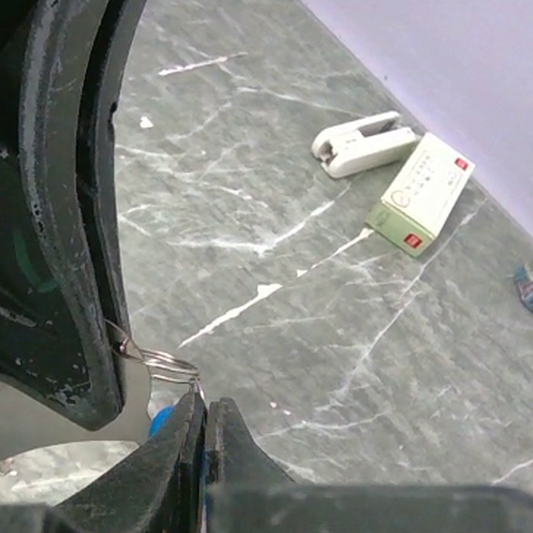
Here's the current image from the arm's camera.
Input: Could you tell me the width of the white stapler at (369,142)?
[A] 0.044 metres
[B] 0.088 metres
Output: A
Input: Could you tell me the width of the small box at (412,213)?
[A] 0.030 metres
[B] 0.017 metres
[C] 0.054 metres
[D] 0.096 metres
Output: C
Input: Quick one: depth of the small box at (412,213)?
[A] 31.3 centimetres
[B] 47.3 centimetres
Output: B
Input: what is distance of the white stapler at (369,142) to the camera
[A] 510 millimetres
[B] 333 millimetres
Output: A
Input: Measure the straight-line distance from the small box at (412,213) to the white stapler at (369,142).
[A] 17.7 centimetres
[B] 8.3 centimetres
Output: B
